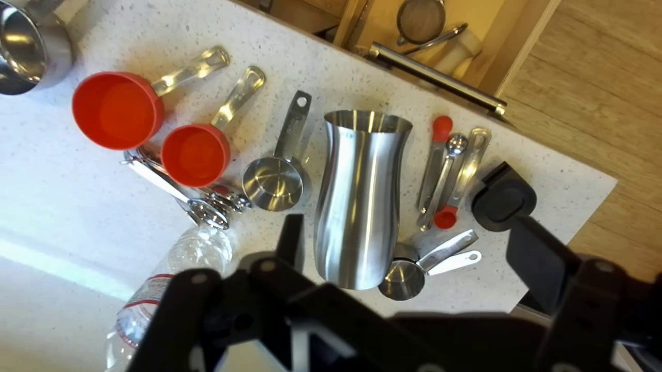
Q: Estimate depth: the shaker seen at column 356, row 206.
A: The depth is 30.7 cm.
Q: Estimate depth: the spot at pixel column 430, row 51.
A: The depth is 63.6 cm.
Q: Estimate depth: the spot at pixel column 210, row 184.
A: The depth is 41.1 cm.
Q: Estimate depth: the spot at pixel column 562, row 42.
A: The depth is 120.4 cm.
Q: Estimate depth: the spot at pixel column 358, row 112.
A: The depth is 34.5 cm.
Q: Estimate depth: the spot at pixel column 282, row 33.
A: The depth is 35.1 cm.
